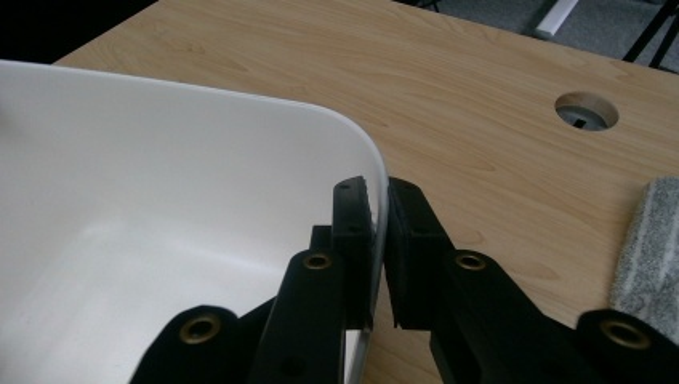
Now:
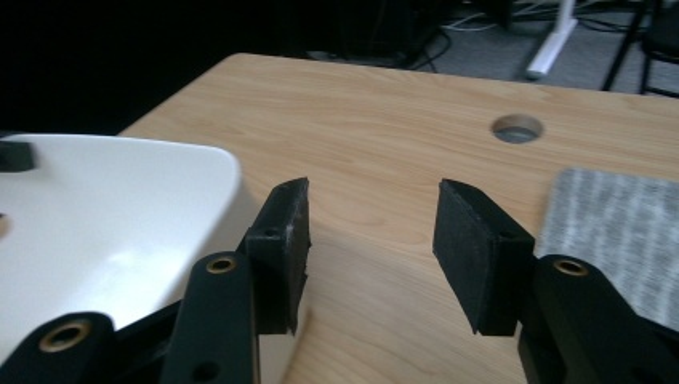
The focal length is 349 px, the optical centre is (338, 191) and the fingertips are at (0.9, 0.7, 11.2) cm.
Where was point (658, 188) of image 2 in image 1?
out of view
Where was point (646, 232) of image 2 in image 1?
out of view
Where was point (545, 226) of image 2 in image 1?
[632, 244]
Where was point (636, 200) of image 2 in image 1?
out of view
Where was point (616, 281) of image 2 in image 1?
out of view
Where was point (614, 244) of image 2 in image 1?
out of view
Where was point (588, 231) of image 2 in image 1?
out of view
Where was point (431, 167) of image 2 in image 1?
[484, 146]
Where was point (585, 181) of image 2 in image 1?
out of view
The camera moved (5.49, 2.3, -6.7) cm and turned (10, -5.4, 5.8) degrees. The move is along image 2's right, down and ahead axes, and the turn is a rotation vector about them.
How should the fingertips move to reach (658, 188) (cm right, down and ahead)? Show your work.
In image 1: out of view, so can't triangulate
Estimated depth: about 24.4 cm
Right of the camera: about 22.6 cm
Down from the camera: about -0.3 cm
Offset = (right, down, depth) - fingertips = (22.6, -0.3, 24.4) - (0.9, 0.7, 11.2) = (21.7, -1.0, 13.2) cm
Between the fingers? no
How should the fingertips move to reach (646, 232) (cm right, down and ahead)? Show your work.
In image 1: out of view, so can't triangulate
Estimated depth: about 22.8 cm
Right of the camera: about 20.3 cm
Down from the camera: about 2.7 cm
Offset = (right, down, depth) - fingertips = (20.3, 2.7, 22.8) - (0.9, 0.7, 11.2) = (19.4, 2.0, 11.6) cm
Between the fingers? no
